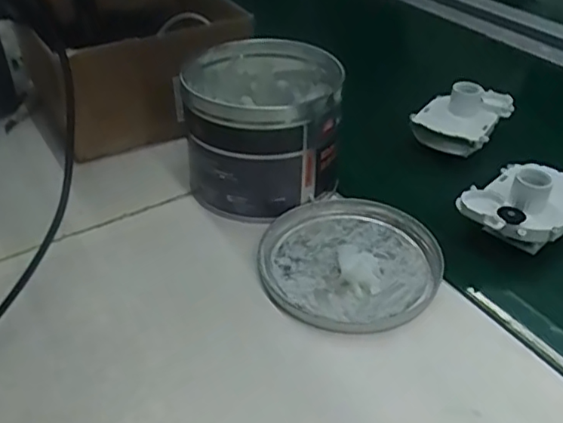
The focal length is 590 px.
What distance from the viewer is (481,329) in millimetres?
375

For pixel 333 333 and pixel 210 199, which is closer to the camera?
pixel 333 333

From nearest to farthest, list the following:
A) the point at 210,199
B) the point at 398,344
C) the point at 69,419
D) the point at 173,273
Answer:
the point at 69,419 → the point at 398,344 → the point at 173,273 → the point at 210,199

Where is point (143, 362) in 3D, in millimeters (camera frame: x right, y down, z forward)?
(-85, 93, 362)

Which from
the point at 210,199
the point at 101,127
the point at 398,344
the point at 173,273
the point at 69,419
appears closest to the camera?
the point at 69,419

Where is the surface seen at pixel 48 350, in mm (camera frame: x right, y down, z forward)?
(-146, 87, 368)

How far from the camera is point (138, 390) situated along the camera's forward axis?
344 mm

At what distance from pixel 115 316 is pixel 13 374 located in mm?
69

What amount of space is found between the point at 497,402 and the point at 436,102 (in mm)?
325

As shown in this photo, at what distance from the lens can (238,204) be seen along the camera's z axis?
1.516 feet

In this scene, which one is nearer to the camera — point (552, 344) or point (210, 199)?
point (552, 344)

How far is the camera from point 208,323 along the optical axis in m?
0.383

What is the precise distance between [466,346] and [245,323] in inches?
5.52

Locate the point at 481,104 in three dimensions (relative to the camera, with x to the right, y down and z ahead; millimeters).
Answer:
(190, -102, 559)

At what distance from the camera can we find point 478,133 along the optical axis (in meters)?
0.538

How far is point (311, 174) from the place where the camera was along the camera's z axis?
0.459 metres

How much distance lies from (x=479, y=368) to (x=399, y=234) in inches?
5.25

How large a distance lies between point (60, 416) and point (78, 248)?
142mm

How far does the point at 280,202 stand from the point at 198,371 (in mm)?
152

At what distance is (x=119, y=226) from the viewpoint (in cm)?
46.1

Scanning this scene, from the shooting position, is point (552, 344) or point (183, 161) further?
point (183, 161)

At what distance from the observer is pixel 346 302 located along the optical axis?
402 mm

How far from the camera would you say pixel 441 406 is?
335 millimetres
